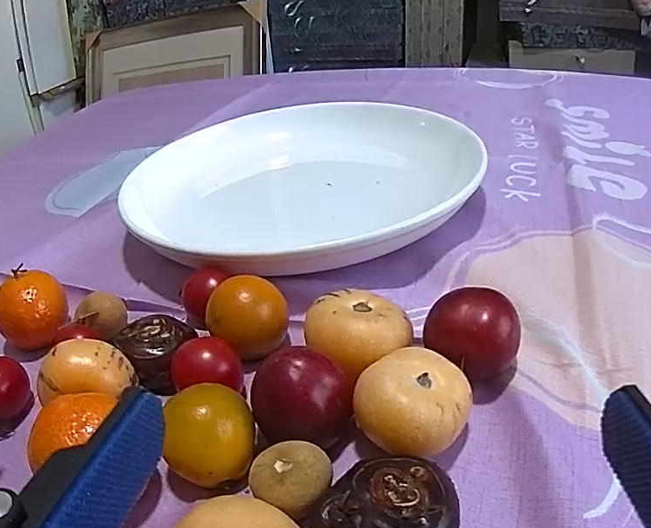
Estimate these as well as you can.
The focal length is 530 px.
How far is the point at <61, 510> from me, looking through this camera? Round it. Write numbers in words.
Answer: Seven centimetres
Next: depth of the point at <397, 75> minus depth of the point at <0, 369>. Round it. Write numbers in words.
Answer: Forty-eight centimetres
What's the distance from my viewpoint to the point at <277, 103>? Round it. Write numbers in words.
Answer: Sixty-three centimetres
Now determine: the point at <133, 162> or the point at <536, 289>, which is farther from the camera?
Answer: The point at <133, 162>
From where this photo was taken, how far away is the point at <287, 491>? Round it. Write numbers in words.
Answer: Sixteen centimetres
